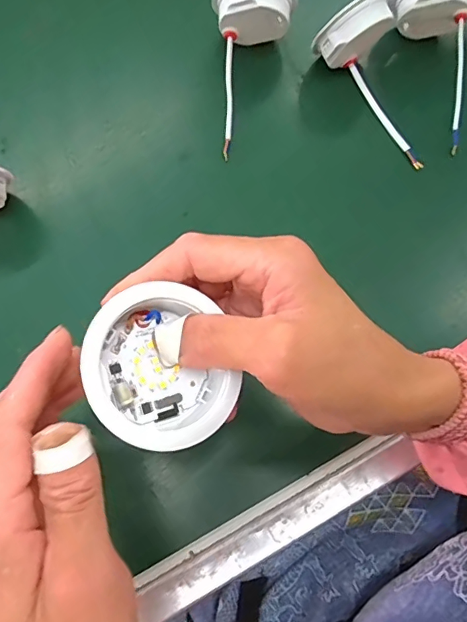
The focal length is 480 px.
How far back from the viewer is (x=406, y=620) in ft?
0.845

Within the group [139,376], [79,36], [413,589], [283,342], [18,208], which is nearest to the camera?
[283,342]

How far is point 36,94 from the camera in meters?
0.434

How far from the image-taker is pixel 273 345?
0.631 feet

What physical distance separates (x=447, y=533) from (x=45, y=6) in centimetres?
61.7

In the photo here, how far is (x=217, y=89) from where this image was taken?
1.407ft

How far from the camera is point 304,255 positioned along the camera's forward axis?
0.218m

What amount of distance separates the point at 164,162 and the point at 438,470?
30.8 cm

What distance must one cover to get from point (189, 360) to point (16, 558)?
0.333ft

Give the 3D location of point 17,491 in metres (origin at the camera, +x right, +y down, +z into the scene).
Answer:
(-0.084, 0.070, 0.182)

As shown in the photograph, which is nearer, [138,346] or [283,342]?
[283,342]

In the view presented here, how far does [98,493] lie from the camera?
0.194m

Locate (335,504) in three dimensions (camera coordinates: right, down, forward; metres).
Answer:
(0.068, 0.129, 0.319)

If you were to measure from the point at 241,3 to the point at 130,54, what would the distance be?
112 millimetres

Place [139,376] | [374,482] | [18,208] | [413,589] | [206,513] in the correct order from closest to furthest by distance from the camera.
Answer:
[139,376]
[413,589]
[374,482]
[18,208]
[206,513]

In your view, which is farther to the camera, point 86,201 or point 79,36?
point 79,36

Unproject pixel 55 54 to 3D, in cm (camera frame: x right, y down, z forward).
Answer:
(-17.1, -24.6, 46.3)

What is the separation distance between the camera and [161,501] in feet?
1.386

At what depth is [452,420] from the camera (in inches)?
9.16

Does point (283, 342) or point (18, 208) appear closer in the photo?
point (283, 342)

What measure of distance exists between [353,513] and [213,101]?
0.371m

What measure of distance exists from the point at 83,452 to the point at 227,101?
0.339m

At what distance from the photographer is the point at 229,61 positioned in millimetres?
434
